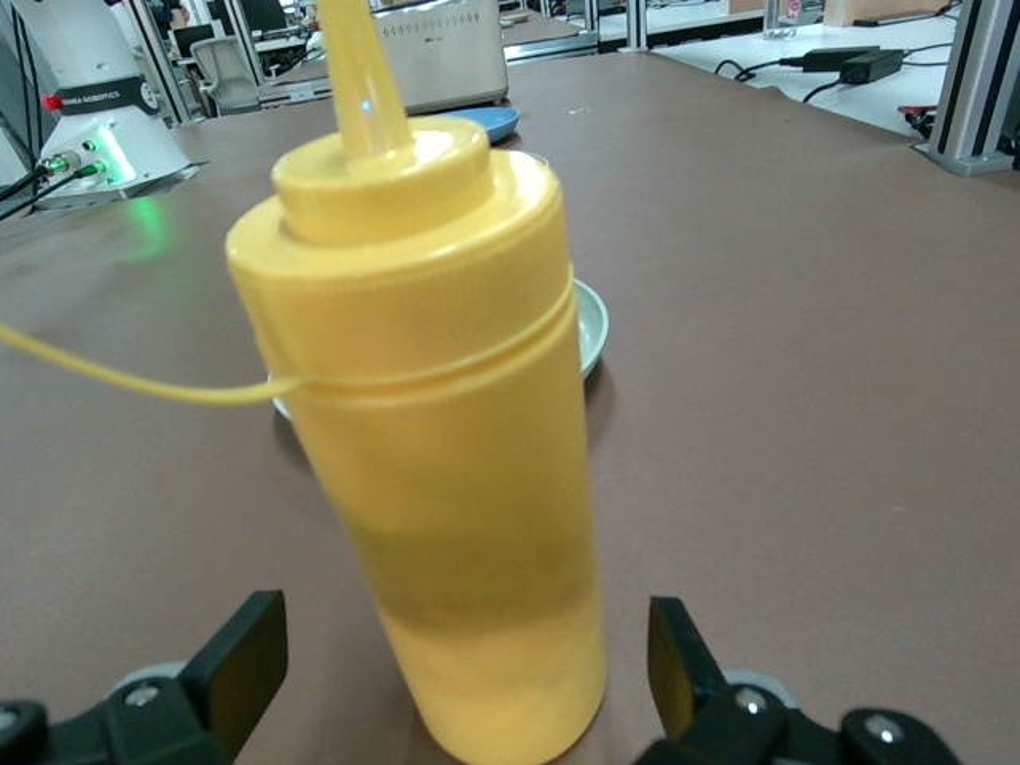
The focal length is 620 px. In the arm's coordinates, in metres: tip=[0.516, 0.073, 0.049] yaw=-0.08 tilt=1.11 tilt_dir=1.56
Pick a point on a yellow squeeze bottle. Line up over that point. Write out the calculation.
Yellow squeeze bottle: pixel (402, 271)
Going straight down, the gripper lands at: (473, 609)
Error right in the picture: about 0.010 m (as if seen from straight overhead; perspective puts the point's pixel left of the landing spot)
Error up in the picture: about -0.019 m (as if seen from straight overhead; perspective puts the point's pixel above the landing spot)
Picture right, in the arm's axes = (cos(yaw), sin(yaw)) = (cos(-0.08), sin(-0.08)) = (0.997, -0.080)
Picture up, in the arm's axes = (-sin(yaw), cos(yaw)) = (0.080, 0.997)
Move = error right * picture right + error up * picture up = 0.010 * (0.997, -0.080) + (-0.019) * (0.080, 0.997) = (0.008, -0.020) m
Target = tip + move = (0.516, 0.073) + (0.008, -0.020) = (0.524, 0.053) m
Length of the move = sqrt(0.008^2 + (-0.020)^2) = 0.022 m
Already lined up (within 0.02 m)? 0.022 >= 0.02, so no
